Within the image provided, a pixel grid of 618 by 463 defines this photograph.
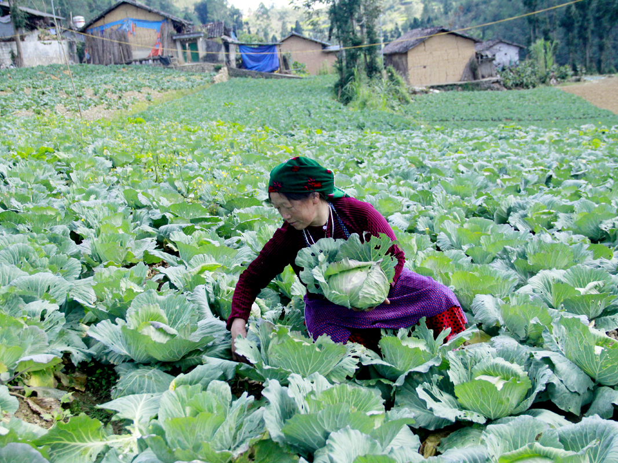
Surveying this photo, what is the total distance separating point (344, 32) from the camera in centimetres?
2485

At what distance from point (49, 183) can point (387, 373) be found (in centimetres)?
415

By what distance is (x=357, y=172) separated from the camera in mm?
6141

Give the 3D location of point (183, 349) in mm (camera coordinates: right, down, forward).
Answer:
(-534, 505, 1958)

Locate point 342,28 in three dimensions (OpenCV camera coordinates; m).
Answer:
(1.90, -11.49, 26.13)

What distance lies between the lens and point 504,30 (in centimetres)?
5717

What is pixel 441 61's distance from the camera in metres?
35.5

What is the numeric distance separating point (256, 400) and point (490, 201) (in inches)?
129

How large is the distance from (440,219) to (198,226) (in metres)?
1.93

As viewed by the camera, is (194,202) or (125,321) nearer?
(125,321)

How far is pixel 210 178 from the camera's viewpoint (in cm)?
503

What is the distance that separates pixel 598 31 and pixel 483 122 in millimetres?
39369

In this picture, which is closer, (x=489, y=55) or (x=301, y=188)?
(x=301, y=188)

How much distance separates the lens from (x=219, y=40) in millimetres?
38284

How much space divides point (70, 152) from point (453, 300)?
5986mm

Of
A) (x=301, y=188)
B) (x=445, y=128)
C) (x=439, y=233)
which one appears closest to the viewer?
(x=301, y=188)

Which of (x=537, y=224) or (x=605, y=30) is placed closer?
(x=537, y=224)

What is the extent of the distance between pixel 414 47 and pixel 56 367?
36575mm

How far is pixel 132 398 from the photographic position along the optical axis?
166cm

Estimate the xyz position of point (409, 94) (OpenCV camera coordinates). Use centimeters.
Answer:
(607, -834, 2806)

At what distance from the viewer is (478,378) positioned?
167 centimetres

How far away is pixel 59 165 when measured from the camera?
5686 millimetres

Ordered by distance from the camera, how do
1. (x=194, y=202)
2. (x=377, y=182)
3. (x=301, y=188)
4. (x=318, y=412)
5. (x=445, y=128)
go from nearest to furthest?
(x=318, y=412), (x=301, y=188), (x=194, y=202), (x=377, y=182), (x=445, y=128)
